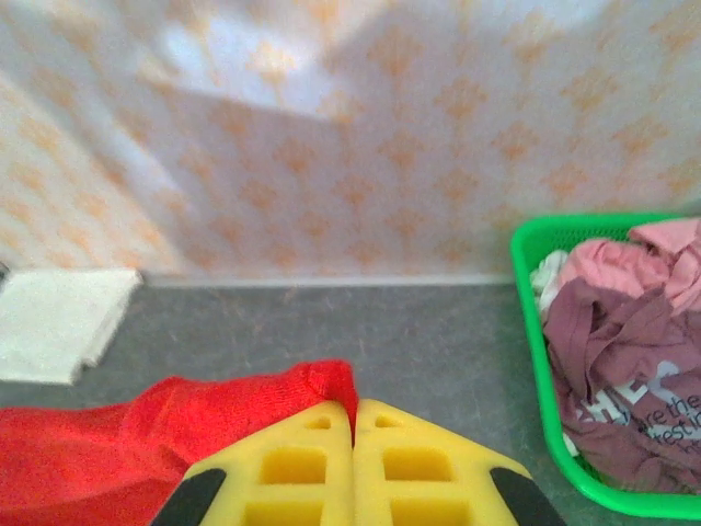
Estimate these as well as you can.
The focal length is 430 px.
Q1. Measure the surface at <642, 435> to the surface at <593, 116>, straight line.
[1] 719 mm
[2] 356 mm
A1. 2

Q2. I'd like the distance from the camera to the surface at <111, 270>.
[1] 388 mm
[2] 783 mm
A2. 2

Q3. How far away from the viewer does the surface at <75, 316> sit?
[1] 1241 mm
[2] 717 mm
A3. 2

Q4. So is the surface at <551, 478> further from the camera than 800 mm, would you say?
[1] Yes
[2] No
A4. 2

